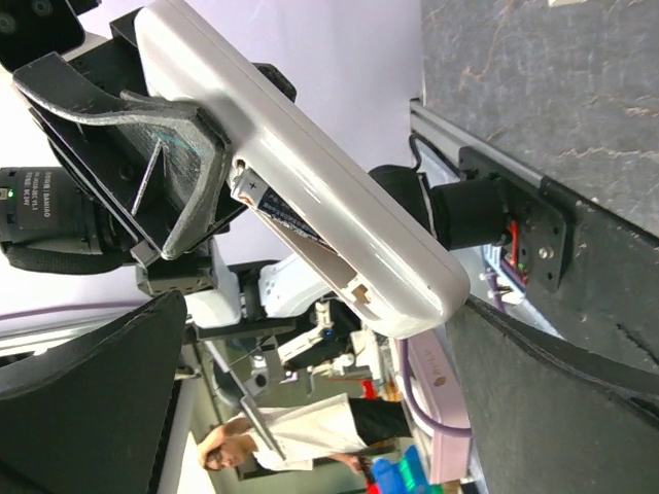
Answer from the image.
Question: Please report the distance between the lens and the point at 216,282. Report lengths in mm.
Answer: 376 mm

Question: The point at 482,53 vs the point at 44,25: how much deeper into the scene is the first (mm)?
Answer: 218 mm

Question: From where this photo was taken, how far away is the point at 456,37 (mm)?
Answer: 471 mm

